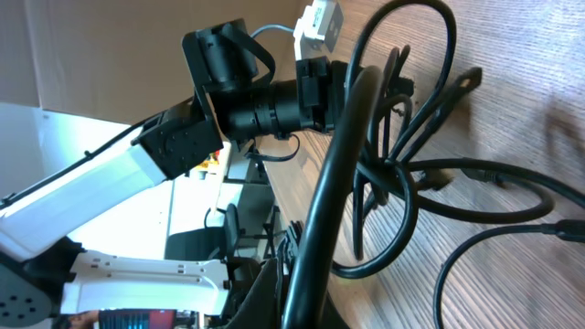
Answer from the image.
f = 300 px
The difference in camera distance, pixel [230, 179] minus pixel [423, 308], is 209 cm.
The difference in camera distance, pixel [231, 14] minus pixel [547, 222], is 52 cm.
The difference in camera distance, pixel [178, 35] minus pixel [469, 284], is 48 cm.
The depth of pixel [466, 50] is 29 cm.
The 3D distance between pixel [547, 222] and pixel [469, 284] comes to 9 cm.
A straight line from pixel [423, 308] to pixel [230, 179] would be 218 cm long.
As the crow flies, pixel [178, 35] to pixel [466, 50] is 67 cm.
